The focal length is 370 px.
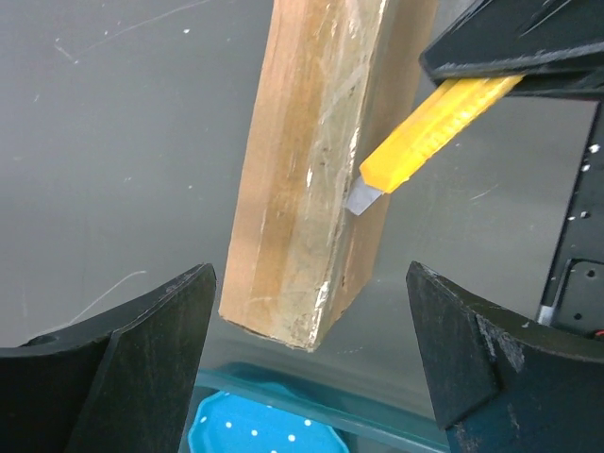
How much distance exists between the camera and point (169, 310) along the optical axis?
0.104 meters

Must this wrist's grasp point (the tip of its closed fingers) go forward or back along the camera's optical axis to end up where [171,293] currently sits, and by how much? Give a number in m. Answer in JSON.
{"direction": "back", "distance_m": 0.040}

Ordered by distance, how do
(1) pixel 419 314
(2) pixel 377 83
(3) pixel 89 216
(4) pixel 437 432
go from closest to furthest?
(1) pixel 419 314
(2) pixel 377 83
(4) pixel 437 432
(3) pixel 89 216

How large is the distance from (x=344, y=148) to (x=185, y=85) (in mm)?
296

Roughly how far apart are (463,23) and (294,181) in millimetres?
105

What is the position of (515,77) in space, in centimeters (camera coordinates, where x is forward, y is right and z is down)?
(14.5, 8.3, -5.9)

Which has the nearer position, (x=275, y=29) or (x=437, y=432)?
(x=275, y=29)

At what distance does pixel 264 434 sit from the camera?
0.427 metres

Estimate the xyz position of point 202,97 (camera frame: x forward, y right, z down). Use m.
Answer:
(0.405, -0.115, -0.143)

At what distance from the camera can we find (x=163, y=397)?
3.94 inches

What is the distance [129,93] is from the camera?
1.410 ft

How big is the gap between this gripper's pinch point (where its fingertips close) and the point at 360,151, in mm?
74

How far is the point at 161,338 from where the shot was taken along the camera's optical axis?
9.9cm

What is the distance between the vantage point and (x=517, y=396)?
0.229 feet

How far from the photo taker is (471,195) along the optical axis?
0.344 metres

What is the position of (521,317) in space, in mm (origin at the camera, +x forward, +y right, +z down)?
(92, 54, 23)

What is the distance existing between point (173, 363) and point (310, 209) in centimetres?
10.9

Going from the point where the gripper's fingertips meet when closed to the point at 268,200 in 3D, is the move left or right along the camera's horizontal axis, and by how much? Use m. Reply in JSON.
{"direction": "left", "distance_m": 0.022}

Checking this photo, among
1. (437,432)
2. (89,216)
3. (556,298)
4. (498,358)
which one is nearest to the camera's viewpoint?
(498,358)

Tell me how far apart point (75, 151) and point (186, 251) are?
19.8 centimetres

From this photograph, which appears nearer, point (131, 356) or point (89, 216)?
point (131, 356)

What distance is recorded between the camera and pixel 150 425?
9.2cm

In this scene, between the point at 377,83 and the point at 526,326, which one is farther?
the point at 377,83

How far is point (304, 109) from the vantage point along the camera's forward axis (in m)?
0.190

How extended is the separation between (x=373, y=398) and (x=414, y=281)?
1.002ft

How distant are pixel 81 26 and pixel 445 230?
1.568 feet

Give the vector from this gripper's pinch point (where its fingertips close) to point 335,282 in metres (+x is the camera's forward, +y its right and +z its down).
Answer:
(0.057, 0.015, 0.012)
